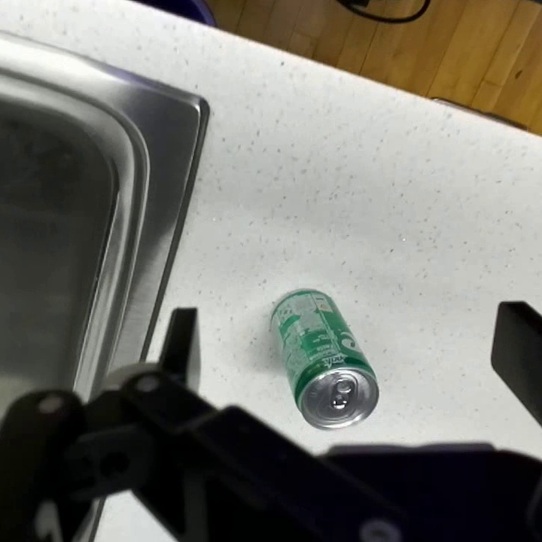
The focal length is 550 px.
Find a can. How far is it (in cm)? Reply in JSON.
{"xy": [330, 373], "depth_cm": 35.7}
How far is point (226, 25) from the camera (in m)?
1.12
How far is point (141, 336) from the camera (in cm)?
43.7
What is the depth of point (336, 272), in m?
0.44
